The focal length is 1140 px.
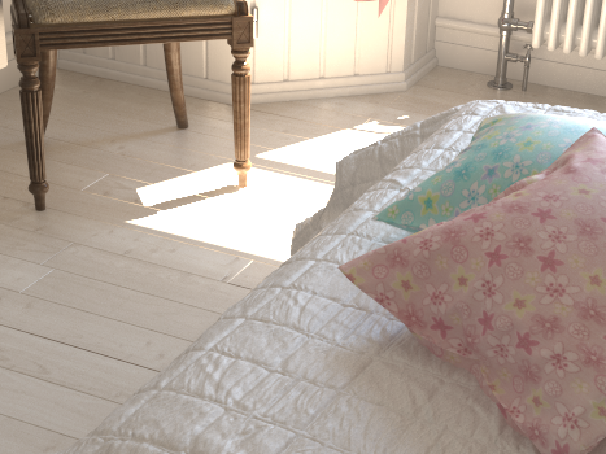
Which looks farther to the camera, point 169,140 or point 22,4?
point 169,140

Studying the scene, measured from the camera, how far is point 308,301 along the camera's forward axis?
1.31 metres

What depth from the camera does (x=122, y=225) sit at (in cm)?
258

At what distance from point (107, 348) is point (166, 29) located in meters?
0.79

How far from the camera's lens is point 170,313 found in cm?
225

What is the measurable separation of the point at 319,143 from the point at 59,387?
1227mm

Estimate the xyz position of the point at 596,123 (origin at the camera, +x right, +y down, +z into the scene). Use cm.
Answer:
(38, -13, 147)

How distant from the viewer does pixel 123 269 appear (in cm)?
240

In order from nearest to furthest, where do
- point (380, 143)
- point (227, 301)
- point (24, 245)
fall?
1. point (380, 143)
2. point (227, 301)
3. point (24, 245)

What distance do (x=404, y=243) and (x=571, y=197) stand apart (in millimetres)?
187

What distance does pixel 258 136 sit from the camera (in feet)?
10.1

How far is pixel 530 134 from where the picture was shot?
4.74 ft

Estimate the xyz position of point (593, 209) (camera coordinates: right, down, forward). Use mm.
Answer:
(302, -18, 1170)

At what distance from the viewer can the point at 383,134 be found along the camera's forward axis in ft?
10.2

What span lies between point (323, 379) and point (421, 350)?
0.12 metres

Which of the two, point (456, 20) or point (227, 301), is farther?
point (456, 20)

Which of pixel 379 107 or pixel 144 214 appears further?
pixel 379 107

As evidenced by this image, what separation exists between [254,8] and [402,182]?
1.65m

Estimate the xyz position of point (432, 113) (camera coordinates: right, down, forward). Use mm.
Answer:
(373, -327, 3270)

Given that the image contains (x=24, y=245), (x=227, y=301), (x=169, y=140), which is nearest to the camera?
(x=227, y=301)

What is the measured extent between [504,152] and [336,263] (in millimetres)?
252

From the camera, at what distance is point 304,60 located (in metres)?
3.30

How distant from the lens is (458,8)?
3562 millimetres
